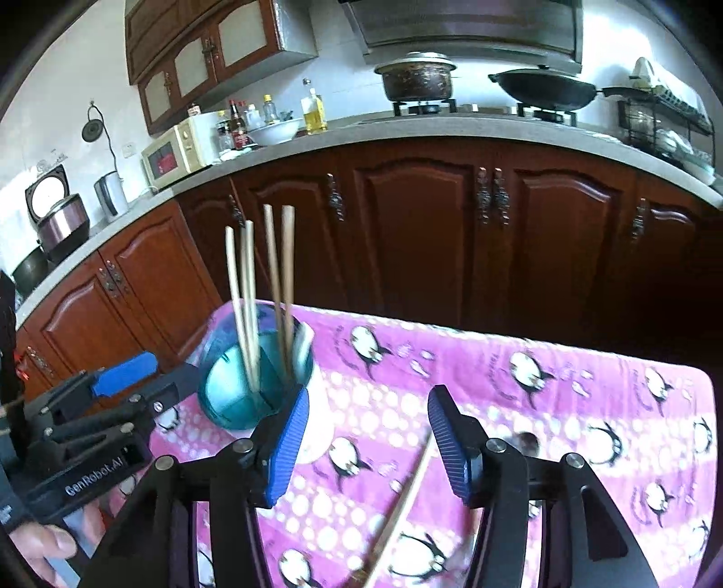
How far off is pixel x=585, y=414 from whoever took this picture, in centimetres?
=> About 22.3cm
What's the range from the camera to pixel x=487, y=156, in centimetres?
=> About 51.2cm
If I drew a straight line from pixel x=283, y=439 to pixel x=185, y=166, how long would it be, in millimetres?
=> About 1453mm
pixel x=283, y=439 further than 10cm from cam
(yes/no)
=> No
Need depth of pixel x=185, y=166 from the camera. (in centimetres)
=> About 98.2cm
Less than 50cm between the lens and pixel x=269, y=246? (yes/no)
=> Yes
